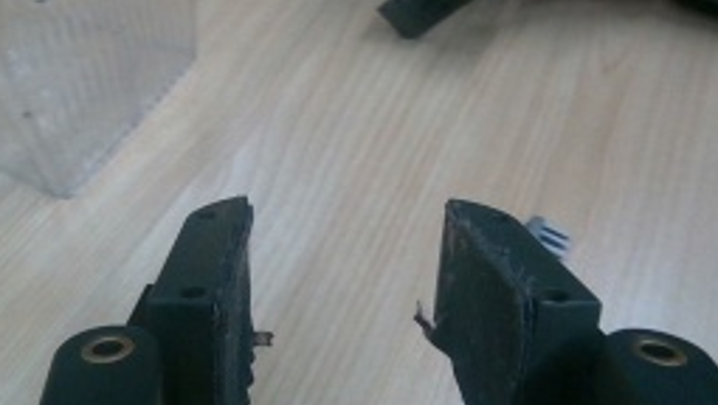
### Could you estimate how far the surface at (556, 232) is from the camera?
24.4cm

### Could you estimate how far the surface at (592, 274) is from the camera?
24.8cm

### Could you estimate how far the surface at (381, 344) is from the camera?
21.9cm

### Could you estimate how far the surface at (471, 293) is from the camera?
9.6cm

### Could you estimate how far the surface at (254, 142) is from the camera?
26.4cm

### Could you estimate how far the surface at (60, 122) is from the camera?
20.9cm

